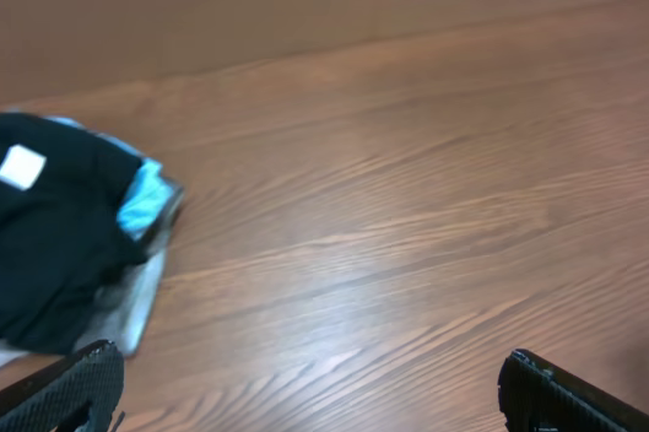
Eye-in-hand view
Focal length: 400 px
What's the camera's distance to the small white tag at [20, 171]?
Answer: Somewhere near 35.5cm.
What lateral offset do the fingertips have to make up to be aligned with the small white tag at [20, 171]?
Answer: Roughly 26.5cm left.
What is the remaining forward travel for the fingers to reach the black garment at [22, 249]?
Answer: Approximately 23.4cm.
Does the end effector need a leftward or rightward shift to align with the black garment at [22, 249]?
Answer: Left, judging by the image.
